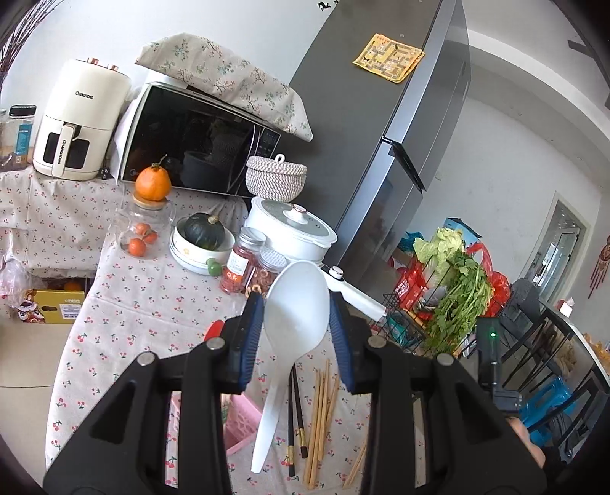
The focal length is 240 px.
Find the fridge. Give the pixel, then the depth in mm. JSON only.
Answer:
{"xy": [381, 152], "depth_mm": 689}

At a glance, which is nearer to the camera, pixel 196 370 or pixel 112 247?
pixel 196 370

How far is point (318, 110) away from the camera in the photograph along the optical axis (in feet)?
2.719

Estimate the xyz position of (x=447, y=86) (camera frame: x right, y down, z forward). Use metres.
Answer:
(0.677, -0.679, 0.705)

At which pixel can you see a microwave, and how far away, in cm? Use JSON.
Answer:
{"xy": [191, 137], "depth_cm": 51.9}

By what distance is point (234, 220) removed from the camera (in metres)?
0.807

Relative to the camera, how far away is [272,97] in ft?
1.918

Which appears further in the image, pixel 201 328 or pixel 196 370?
pixel 201 328

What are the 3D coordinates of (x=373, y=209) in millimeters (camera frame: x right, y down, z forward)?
(268, -102, 759)

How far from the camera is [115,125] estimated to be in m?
0.432

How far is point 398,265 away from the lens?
2.633 m

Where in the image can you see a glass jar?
(143, 229)

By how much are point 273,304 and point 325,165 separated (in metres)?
0.754

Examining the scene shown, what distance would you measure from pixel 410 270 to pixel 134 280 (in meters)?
0.668

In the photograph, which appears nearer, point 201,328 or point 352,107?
point 201,328

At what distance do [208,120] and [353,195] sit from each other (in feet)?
1.656

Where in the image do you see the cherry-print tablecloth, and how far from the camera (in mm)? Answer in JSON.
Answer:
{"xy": [126, 305], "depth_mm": 317}

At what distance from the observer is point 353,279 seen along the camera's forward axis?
104.8 centimetres

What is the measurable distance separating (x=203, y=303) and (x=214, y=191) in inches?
14.62

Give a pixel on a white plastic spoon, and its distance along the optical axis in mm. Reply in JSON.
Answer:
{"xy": [296, 316], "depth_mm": 144}

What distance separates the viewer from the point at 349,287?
1.784ft

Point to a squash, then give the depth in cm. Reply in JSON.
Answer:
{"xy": [202, 240], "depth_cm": 48.7}

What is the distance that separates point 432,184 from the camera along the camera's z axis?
8.442 feet
